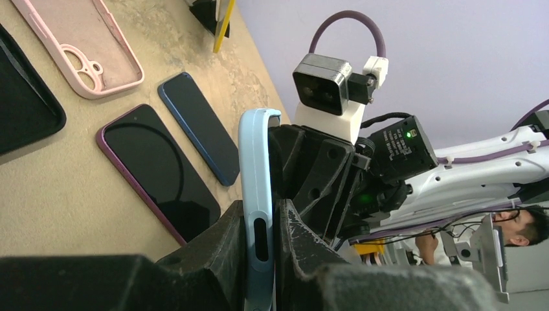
Which one is less deep in the scene, point (x=478, y=214) or point (x=221, y=157)?
Point (x=221, y=157).
Estimate how far from the lens point (x=68, y=121) is.
20.6cm.
What depth would a depth sensor at the camera report for point (x=189, y=212)?
27.7cm.
How far back from the lens is point (x=41, y=190)?
17.6cm.
